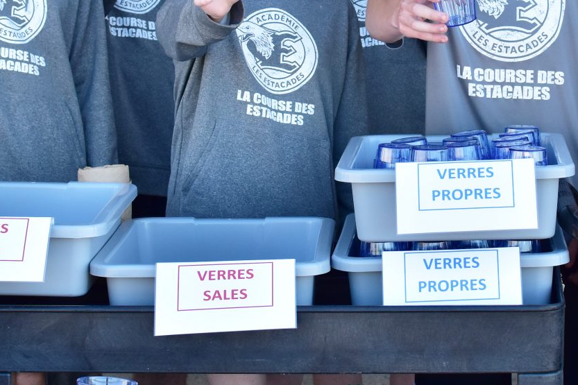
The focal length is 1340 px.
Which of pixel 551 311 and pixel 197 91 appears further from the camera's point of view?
pixel 197 91

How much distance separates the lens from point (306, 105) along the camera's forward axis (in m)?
2.88

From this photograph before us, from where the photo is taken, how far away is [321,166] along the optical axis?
2.91m

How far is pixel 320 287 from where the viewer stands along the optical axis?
2629 mm

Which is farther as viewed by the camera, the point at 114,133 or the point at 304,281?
the point at 114,133

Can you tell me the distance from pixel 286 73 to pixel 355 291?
0.64m

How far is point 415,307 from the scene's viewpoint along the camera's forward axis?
2324 mm

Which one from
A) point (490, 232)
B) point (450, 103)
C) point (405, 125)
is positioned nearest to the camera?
point (490, 232)

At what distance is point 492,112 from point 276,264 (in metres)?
0.77

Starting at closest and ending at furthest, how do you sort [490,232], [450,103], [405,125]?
[490,232] < [450,103] < [405,125]

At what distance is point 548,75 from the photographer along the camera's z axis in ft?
9.38

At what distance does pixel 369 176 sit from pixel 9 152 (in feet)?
3.55

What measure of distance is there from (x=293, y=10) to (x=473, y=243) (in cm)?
79

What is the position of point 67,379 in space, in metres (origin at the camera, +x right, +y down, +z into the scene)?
(-0.56, 0.47, 3.46)

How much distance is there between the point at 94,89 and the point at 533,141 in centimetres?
120

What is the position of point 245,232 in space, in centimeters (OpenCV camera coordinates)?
(-8, 8, 265)

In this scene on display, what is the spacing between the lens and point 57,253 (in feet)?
7.93

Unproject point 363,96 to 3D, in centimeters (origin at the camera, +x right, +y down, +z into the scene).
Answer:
(17, -22, 305)

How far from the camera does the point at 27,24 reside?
10.2ft

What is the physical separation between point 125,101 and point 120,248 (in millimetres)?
1078

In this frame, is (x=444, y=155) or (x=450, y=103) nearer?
(x=444, y=155)

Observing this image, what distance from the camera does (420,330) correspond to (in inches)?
92.0

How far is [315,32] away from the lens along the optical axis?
2.91 m
